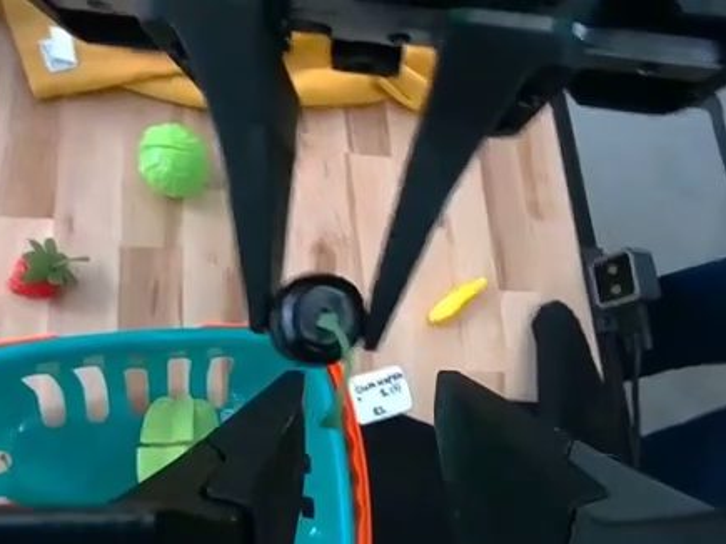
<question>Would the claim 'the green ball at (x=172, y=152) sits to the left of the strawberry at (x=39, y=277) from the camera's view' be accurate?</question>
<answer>no</answer>
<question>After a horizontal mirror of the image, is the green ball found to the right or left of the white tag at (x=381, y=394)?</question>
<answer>right</answer>
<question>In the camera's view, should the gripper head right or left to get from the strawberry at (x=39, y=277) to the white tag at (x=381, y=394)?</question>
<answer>right</answer>
